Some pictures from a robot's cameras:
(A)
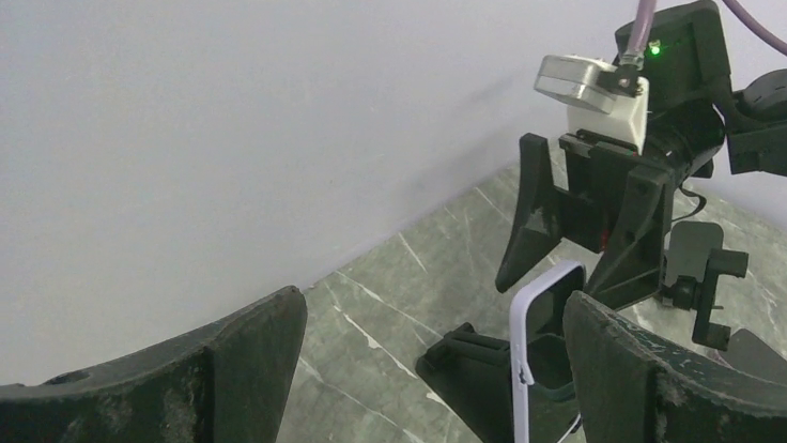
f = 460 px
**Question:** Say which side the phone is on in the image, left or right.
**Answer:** right

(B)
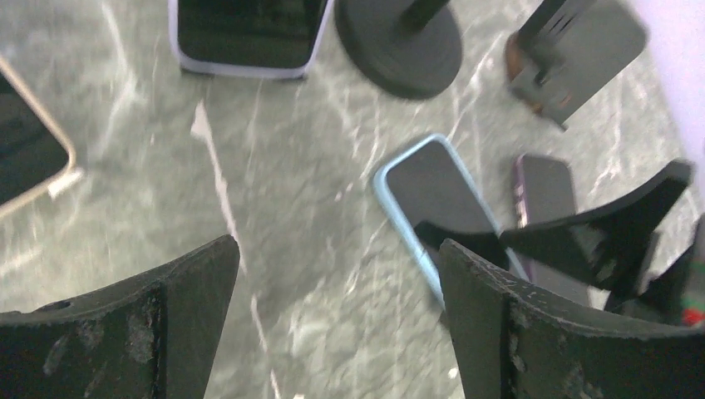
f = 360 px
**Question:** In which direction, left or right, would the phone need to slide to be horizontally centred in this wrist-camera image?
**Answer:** right

